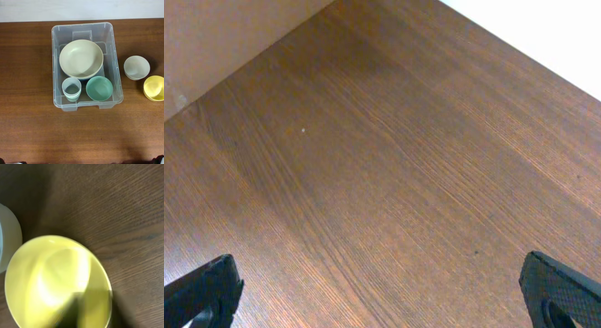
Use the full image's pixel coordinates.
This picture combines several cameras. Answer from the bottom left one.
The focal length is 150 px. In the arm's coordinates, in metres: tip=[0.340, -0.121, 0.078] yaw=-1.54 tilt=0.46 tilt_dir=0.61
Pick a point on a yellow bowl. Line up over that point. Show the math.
Yellow bowl: at (51, 283)
Going straight down, the gripper lands at: (109, 271)
Error right in the picture: about -0.071 m
Error up in the picture: about -0.017 m
Picture right, in the arm's axes = (cos(yaw), sin(yaw)) = (cos(-1.54), sin(-1.54)) = (0.031, -1.000)
Picture up, in the arm's axes = (-sin(yaw), cos(yaw)) = (1.000, 0.031)
Move = error right * picture right + error up * picture up = -0.071 * (0.031, -1.000) + (-0.017) * (1.000, 0.031) = (-0.019, 0.070) m
Target = tip + move = (0.340, -0.121) + (-0.019, 0.070) = (0.321, -0.051) m
Length of the move = sqrt((-0.019)^2 + 0.070^2) = 0.073 m
Lined up before the move (within 0.02 m)? 0.073 >= 0.02, so no
